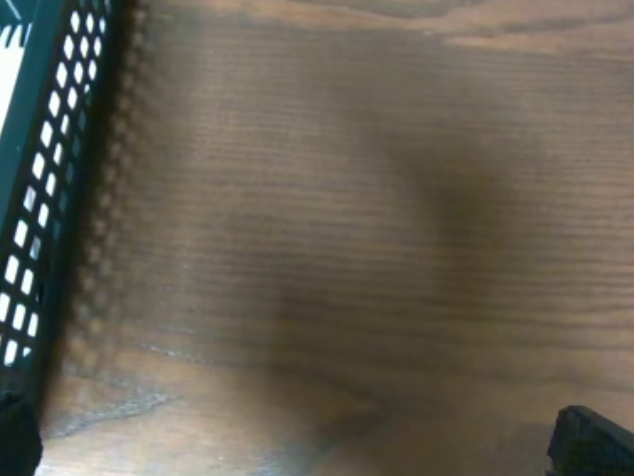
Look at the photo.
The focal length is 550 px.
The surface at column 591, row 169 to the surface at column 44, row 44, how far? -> approximately 233 millimetres
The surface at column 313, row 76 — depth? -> approximately 263 millimetres
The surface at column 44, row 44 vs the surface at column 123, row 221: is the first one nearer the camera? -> yes
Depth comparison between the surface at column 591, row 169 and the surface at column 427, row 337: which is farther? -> the surface at column 591, row 169
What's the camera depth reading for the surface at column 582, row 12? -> approximately 292 millimetres
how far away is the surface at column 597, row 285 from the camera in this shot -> approximately 239 millimetres
